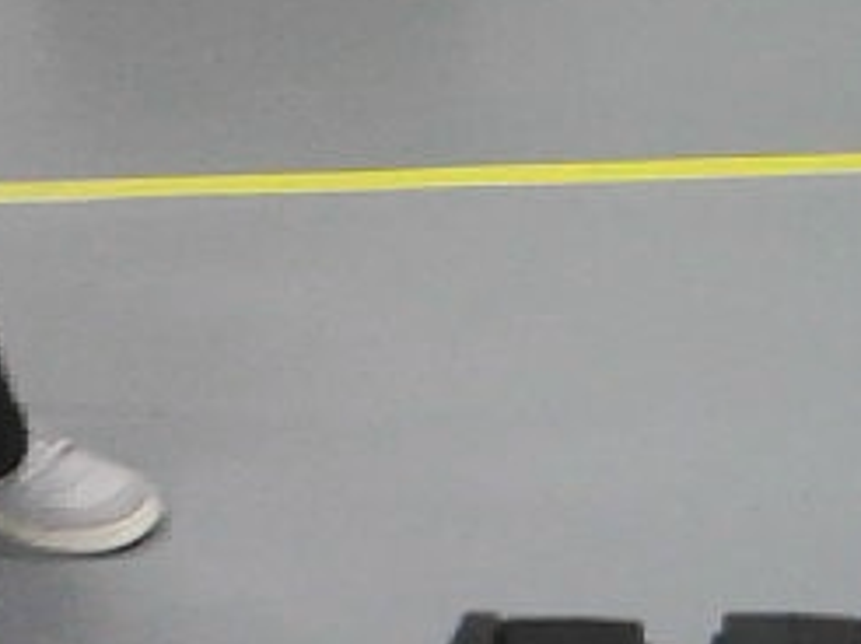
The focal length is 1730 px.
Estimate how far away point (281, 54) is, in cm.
257.8
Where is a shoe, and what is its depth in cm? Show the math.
Position in the image: (75, 502)
Edge pixels: (12, 541), (29, 445)
Span in the image = sqrt((29 - 12)^2 + (541 - 445)^2) = 97 px
Actual span: about 8.8 cm
Depth = focal length * actual span / span in the image = 1730 * 8.8 / 97 = 156.9 cm
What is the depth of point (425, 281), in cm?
197.8
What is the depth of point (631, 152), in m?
2.254
